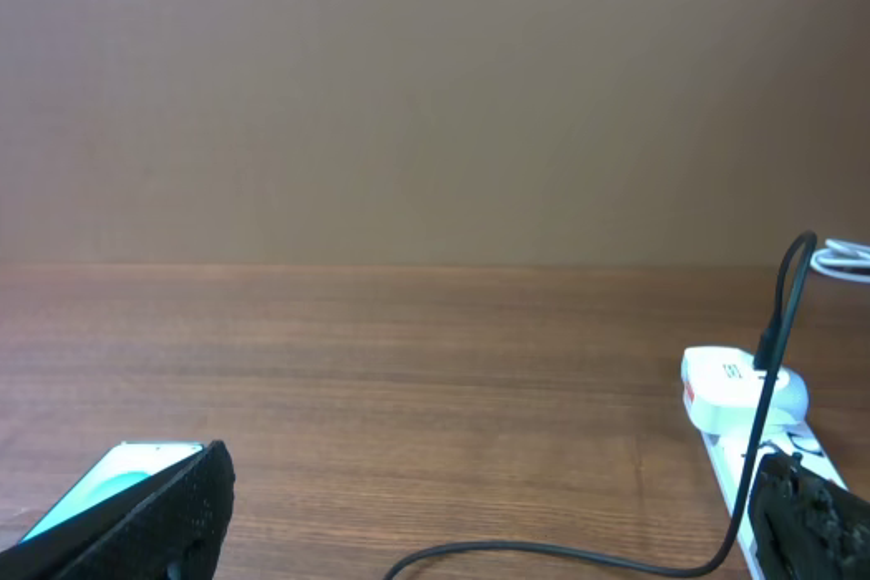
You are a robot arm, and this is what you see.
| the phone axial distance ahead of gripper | 7.7 inches. |
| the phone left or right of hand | Left. |
